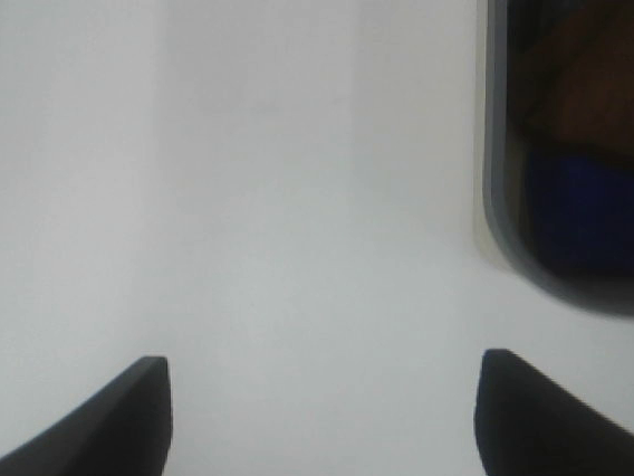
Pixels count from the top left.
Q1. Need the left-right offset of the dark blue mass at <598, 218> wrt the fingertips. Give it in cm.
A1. right by 18.8

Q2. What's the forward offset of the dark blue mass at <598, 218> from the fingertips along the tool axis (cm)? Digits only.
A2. 24.6

